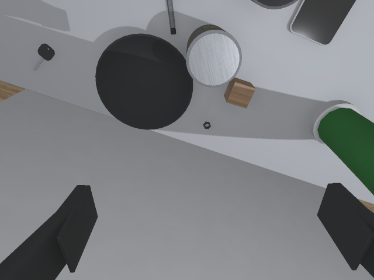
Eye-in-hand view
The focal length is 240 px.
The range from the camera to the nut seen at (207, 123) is 471 mm.
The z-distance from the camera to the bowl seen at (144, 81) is 434 mm.
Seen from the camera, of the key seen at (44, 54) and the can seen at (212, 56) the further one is the key.
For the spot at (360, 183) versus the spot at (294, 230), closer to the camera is the spot at (360, 183).
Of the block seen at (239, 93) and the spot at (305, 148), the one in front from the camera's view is the block seen at (239, 93).
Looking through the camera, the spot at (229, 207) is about 818 mm away.
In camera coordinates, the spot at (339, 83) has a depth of 436 mm.
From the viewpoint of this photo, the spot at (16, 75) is 434 mm away.
